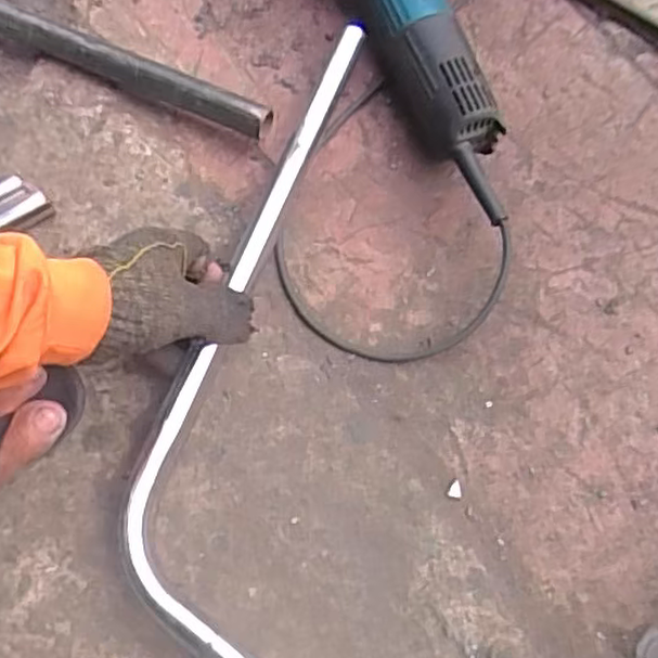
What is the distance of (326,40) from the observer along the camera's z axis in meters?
0.617

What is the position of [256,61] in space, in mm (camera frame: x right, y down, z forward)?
(-61, -226, 617)

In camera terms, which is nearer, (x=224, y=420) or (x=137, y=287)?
(x=137, y=287)

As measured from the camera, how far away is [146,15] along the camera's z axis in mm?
637

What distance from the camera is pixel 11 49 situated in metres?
0.629

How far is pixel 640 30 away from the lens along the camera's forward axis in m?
0.615

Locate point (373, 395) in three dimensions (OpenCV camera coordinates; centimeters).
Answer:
(3.3, 4.9, 53.7)

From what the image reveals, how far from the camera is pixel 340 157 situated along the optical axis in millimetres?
596

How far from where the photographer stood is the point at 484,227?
579mm

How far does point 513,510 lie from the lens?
0.513m

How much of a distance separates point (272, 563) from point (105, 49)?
42.5cm

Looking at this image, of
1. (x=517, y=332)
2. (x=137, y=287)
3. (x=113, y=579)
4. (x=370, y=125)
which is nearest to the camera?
(x=137, y=287)

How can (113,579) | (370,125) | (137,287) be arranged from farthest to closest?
(370,125), (113,579), (137,287)

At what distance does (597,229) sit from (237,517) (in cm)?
35.4

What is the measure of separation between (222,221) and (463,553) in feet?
1.019

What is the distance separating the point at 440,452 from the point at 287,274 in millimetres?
179

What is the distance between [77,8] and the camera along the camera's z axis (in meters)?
0.644

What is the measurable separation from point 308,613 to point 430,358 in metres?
0.202

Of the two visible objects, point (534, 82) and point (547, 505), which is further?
point (534, 82)

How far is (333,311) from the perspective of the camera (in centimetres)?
56.0

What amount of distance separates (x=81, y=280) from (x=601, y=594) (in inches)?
15.64

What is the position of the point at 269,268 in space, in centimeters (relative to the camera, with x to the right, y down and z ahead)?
(-4.6, -4.7, 56.3)

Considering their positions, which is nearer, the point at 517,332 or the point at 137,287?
the point at 137,287
